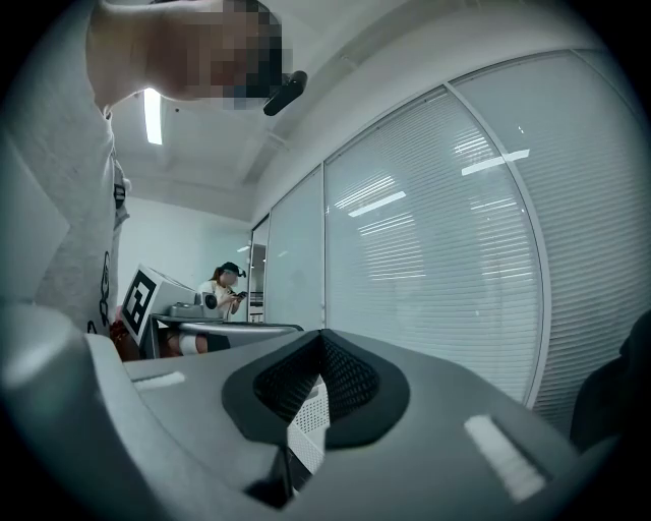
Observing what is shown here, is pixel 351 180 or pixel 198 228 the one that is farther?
pixel 198 228

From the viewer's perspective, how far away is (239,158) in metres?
2.392

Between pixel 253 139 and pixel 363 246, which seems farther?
pixel 253 139

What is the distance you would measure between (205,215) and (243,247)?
0.967 m

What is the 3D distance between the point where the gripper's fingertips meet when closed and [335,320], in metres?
0.943

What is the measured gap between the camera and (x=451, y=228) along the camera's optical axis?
21.25 inches

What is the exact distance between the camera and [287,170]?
1877 mm

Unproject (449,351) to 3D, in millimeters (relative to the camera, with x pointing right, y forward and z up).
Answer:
(519, 475, -393)

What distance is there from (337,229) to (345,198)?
228 millimetres

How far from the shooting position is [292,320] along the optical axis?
4.459 ft

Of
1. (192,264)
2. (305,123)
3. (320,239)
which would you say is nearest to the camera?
(320,239)

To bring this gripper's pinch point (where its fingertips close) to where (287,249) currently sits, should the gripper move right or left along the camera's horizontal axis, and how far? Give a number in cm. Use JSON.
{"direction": "left", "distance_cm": 38.8}

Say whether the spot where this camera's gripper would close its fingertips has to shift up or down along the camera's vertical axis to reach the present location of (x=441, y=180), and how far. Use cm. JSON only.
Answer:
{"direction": "up", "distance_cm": 41.4}

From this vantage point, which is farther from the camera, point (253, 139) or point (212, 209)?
point (212, 209)

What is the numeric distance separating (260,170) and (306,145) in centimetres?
170.7

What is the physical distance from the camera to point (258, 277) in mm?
2847

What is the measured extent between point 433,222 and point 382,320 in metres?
0.537

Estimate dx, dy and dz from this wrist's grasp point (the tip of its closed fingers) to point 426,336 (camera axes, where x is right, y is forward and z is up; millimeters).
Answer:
(458, 455, -296)

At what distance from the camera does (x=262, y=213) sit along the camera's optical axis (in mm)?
2384

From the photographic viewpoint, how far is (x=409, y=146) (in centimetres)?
69.7

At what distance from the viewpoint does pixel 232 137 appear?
194.3 cm

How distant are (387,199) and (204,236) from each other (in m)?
3.001

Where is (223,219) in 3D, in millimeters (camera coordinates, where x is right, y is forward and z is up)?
(-1964, 2610, 740)

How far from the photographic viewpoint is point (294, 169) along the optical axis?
170.5cm

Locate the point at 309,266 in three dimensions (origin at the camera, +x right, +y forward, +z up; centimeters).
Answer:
(-12.4, 125.3, -7.1)

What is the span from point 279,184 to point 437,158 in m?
1.949

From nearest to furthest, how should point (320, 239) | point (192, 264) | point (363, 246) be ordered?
point (363, 246), point (320, 239), point (192, 264)
